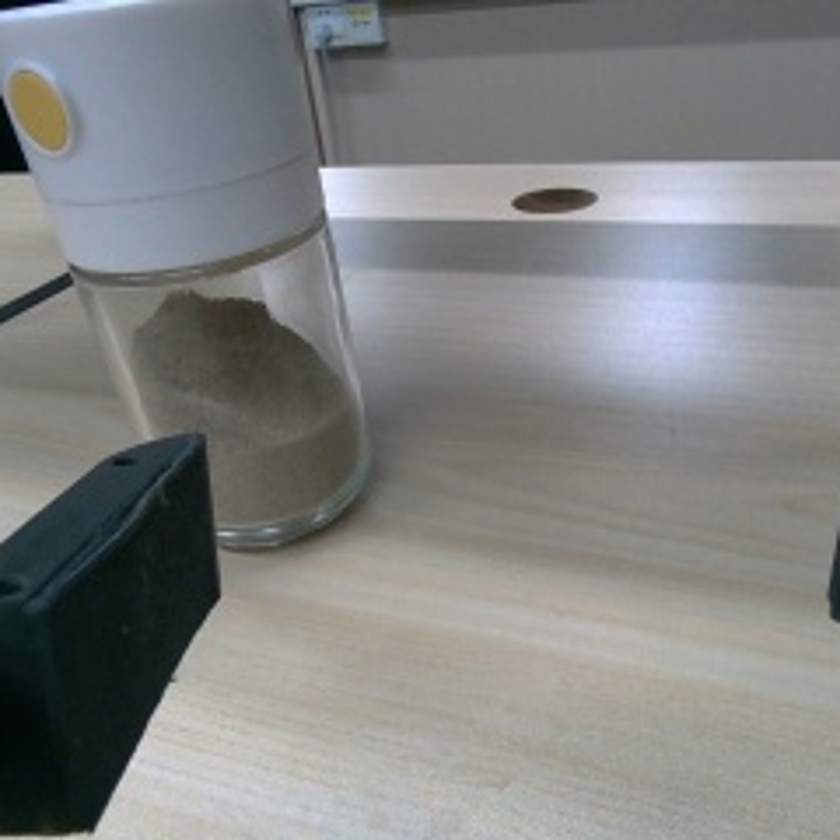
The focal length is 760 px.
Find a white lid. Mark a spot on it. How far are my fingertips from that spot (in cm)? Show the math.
Where the fingertips would meet: at (511, 463), depth ≈ 11.2 cm
White lid: at (148, 85), depth ≈ 18.2 cm
Forward = object depth - fingertip depth = 18.2 - 11.2 = 7.0 cm
Right of the fingertips ≈ -8.2 cm
Down from the fingertips ≈ -8.7 cm
Total distance = sqrt(forward^2 + right^2 + down^2) = sqrt(7.0^2 + (-8.2)^2 + (-8.7)^2) = 13.9 cm
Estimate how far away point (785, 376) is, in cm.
32.5
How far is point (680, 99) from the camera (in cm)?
143.3
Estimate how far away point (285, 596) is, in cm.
23.7
